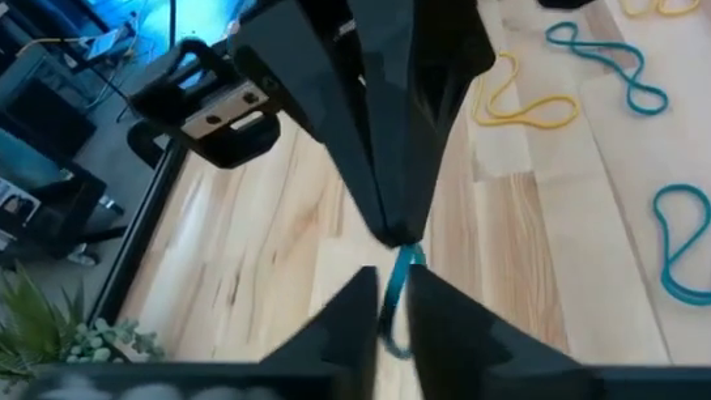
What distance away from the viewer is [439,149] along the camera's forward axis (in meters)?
0.119

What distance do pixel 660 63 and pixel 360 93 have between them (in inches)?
11.82

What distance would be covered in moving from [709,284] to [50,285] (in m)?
2.594

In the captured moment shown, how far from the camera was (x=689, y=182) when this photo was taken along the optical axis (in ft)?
0.836

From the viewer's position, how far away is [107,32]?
375.8cm

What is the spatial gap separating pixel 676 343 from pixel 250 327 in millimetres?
280

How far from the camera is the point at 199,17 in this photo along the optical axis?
3433 millimetres

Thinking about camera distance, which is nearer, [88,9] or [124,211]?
[124,211]

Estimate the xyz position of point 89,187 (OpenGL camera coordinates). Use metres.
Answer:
(-1.320, 0.061, -2.088)

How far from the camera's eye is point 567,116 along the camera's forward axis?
0.324 m

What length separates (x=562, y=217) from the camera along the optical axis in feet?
0.911

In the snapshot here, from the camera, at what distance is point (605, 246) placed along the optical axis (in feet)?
0.835

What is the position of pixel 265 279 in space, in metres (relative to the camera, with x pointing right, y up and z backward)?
(-0.077, -0.068, -0.362)

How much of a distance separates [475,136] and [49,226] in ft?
7.639

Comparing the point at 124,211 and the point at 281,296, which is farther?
the point at 124,211

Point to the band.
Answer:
(390, 331)

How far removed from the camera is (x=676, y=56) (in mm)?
312

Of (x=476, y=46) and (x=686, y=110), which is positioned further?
(x=686, y=110)
